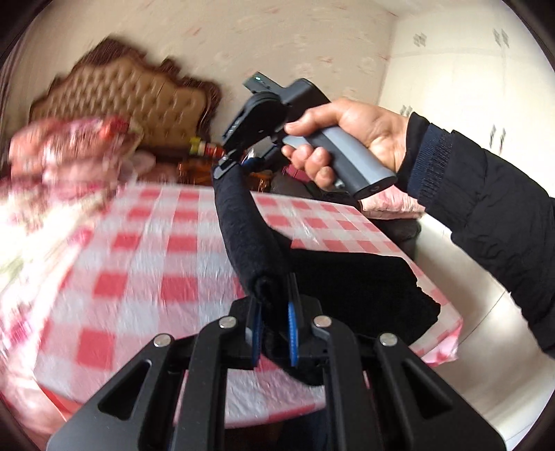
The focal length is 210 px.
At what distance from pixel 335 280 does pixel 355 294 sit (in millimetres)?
41

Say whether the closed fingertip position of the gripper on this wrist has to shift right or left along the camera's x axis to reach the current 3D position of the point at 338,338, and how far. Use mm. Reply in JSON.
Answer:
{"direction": "right", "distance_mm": 23}

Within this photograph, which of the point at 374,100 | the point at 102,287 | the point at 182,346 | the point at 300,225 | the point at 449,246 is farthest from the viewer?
the point at 374,100

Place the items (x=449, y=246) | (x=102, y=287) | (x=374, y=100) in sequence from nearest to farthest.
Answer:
(x=102, y=287) < (x=449, y=246) < (x=374, y=100)

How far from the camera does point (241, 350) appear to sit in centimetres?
6.8

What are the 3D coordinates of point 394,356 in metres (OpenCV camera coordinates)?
(0.041, 0.044, 0.057)

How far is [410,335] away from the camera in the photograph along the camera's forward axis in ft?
0.877

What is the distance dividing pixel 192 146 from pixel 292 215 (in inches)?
44.84

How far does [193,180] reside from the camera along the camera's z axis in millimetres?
1200

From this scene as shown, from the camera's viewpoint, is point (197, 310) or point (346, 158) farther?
point (197, 310)

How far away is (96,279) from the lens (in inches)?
9.23

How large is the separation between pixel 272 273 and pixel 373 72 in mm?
2138

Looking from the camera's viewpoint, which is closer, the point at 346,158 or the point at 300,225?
the point at 346,158

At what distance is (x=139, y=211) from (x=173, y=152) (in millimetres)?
1186

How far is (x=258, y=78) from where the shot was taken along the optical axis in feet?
0.801

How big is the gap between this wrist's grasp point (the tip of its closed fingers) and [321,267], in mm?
245

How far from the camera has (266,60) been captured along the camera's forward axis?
1.266 metres

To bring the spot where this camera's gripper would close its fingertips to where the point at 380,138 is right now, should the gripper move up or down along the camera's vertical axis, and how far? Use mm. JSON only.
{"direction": "up", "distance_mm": 120}

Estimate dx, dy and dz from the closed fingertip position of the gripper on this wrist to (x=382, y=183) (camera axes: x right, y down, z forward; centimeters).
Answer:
(9.5, -7.5, 4.1)

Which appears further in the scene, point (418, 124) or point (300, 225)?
point (300, 225)

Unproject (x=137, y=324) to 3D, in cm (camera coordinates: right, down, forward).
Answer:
(-17.6, 12.2, 21.0)

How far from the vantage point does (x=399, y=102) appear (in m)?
1.317

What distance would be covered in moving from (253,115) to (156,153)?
4.918ft

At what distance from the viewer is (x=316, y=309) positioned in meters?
0.091

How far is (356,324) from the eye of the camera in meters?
0.272

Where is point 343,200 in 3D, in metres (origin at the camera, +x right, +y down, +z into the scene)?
(0.342, -0.143, 1.045)

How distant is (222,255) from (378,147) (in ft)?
0.971
